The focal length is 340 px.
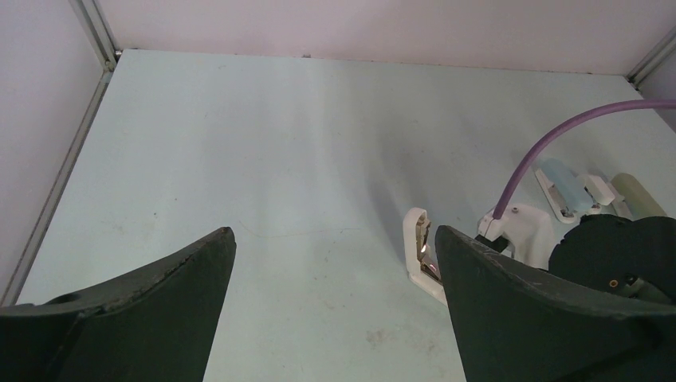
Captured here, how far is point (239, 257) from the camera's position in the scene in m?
0.431

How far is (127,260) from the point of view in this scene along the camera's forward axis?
0.410 metres

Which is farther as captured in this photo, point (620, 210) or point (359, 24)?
point (359, 24)

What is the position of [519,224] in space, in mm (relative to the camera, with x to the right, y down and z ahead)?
(151, 28, 287)

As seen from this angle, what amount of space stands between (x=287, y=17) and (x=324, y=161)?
29.5cm

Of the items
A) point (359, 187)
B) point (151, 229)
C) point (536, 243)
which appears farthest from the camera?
point (359, 187)

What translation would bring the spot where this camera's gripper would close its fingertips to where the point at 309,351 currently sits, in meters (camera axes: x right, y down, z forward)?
(-0.032, 0.160, 0.230)

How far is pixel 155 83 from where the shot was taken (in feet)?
1.926

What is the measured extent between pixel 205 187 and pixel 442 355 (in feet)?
1.237

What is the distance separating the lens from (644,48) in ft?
2.569

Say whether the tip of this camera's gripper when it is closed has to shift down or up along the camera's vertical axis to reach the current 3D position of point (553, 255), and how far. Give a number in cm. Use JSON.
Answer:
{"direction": "down", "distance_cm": 2.5}

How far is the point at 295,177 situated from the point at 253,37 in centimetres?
32.1

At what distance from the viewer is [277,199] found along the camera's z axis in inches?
19.16

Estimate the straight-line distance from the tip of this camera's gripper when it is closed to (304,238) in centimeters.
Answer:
31.6

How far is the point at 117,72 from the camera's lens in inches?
23.29

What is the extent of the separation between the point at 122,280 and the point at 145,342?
0.018m

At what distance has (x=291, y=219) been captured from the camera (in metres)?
0.472

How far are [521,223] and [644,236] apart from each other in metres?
0.103

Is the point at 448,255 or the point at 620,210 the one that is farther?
the point at 620,210

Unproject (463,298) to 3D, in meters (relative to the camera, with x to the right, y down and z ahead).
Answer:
(0.042, 0.036, 0.116)

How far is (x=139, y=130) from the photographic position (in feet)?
1.723

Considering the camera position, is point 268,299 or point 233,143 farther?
point 233,143

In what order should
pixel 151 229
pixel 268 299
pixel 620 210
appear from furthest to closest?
pixel 620 210 > pixel 151 229 > pixel 268 299

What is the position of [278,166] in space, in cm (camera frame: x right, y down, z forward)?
(-9.4, -3.8, 52.0)

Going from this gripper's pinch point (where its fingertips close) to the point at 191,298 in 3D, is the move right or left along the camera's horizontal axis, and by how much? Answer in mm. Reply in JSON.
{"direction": "left", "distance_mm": 43}

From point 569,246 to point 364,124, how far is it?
42.0 centimetres

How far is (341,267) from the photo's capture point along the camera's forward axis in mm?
442
